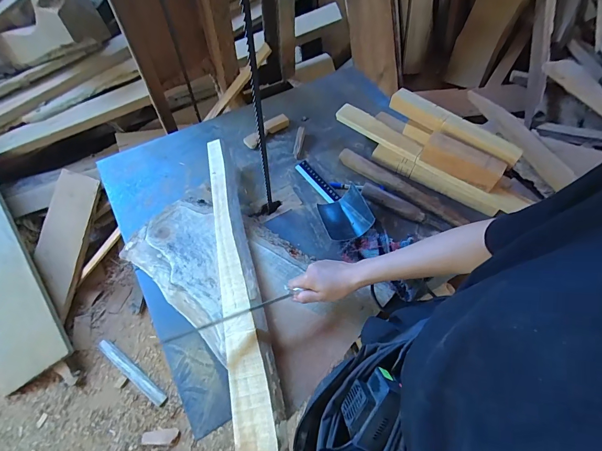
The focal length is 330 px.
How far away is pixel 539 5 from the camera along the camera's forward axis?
6.149 ft

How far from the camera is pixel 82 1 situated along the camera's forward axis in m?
1.248

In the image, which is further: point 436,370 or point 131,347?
point 131,347

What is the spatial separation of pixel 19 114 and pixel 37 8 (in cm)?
51.9

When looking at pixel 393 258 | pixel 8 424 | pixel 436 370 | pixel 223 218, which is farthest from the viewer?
pixel 8 424

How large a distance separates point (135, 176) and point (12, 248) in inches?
35.73

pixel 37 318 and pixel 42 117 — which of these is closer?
pixel 37 318

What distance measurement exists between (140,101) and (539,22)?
218.9 cm

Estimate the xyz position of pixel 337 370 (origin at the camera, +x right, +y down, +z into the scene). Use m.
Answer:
(0.045, 0.178, 0.404)

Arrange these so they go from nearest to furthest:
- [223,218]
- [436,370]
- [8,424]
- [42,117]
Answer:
[436,370]
[223,218]
[8,424]
[42,117]

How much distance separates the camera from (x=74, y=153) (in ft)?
4.981

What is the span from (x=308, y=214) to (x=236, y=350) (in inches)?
12.39

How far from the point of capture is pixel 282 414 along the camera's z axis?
1.548 feet

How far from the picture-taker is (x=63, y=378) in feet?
3.942

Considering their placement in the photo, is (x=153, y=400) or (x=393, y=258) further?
(x=153, y=400)

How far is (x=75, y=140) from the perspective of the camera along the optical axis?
4.892 ft

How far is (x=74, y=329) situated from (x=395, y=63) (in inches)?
73.56

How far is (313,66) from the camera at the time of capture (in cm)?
149.2

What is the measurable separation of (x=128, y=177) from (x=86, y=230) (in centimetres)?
77.7

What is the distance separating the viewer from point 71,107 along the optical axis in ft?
4.785

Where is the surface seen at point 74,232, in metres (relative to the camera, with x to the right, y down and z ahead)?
(-0.913, 0.026, 1.330)

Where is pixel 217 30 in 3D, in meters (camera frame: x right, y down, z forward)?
(-0.224, -0.528, 0.889)

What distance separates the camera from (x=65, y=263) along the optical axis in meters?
1.316
